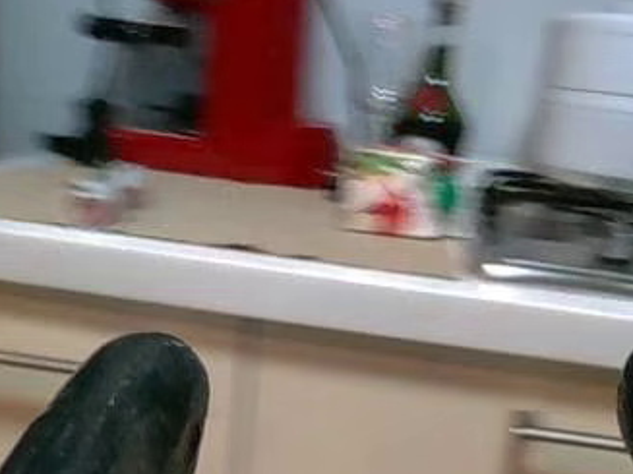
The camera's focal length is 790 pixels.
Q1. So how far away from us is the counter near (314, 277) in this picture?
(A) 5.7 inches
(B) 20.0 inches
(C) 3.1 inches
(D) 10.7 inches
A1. B

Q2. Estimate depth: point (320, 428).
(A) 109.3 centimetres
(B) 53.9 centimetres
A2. B

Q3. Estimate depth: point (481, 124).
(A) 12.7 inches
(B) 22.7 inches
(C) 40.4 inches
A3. C

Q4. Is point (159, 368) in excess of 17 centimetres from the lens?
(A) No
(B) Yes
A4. A

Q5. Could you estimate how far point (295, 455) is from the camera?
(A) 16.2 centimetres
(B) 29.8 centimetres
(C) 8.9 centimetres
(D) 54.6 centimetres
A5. D

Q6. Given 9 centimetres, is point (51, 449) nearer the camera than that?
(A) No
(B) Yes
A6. B

